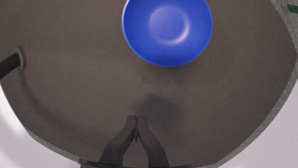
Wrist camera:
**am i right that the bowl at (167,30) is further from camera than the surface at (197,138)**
no

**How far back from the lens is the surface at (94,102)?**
I'd say 27.7 cm.

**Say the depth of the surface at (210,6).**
That's 15.5 cm.

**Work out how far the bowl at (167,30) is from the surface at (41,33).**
approx 32.3 cm

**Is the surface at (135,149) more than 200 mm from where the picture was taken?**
yes

